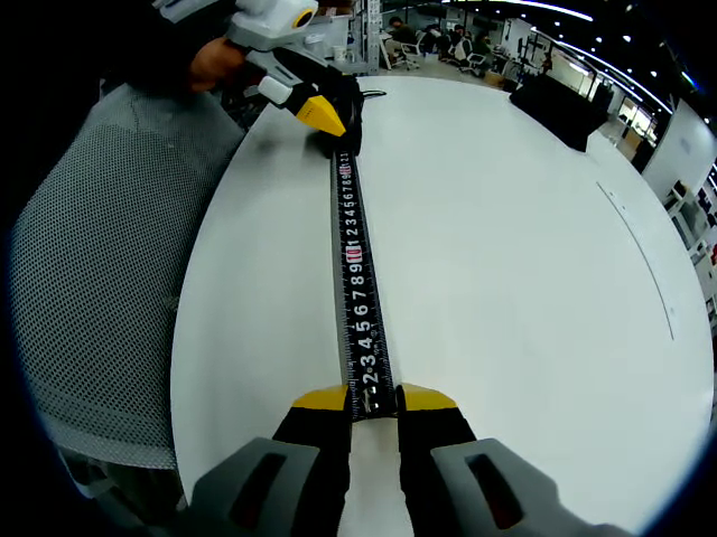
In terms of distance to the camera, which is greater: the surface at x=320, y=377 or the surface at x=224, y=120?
The surface at x=224, y=120.
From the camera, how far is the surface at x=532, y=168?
~0.239 metres.
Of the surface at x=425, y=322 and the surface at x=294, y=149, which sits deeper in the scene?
The surface at x=294, y=149.
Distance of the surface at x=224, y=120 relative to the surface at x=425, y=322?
~0.386 metres.
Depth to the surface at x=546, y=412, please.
~0.108 metres.
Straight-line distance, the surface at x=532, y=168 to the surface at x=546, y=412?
~0.290 metres.
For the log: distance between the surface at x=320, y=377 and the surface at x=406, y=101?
~0.432 metres.
